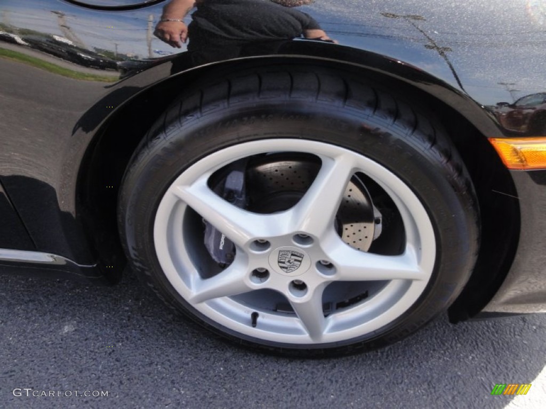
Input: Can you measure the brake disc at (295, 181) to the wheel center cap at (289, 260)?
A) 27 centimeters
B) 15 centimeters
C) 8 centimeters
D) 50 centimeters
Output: B)
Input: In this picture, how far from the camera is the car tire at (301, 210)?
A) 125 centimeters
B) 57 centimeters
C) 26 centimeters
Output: A)
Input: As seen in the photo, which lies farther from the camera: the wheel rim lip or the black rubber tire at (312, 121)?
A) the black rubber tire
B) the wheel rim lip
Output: B)
